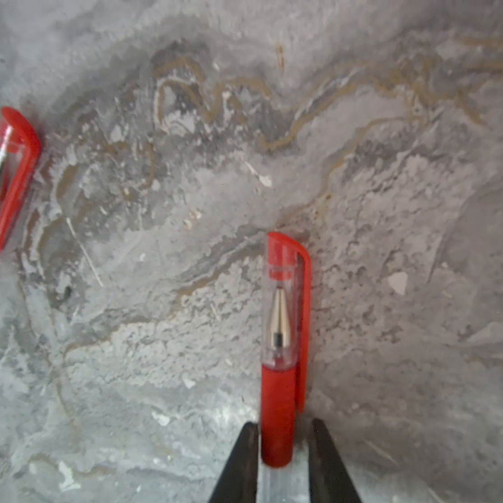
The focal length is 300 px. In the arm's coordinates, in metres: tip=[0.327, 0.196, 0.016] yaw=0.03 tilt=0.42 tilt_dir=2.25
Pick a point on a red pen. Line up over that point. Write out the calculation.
Red pen: pixel (277, 411)
Going straight down, the gripper lands at: (288, 439)
Error right in the picture ≈ -0.003 m
Error up in the picture ≈ 0.011 m
Picture right, in the arm's axes = (cos(yaw), sin(yaw)) = (cos(0.03), sin(0.03)) = (1.000, 0.030)
Picture up, in the arm's axes = (-sin(yaw), cos(yaw)) = (-0.030, 1.000)
Move = error right × picture right + error up × picture up = -0.003 × (1.000, 0.030) + 0.011 × (-0.030, 1.000) = (-0.003, 0.011) m
New position = tip + move = (0.327, 0.196) + (-0.003, 0.011) = (0.324, 0.207) m
Distance to move = √((-0.003)² + 0.011²) = 0.011 m
Lined up before the move (within 0.02 m)? 0.011 < 0.02, so yes
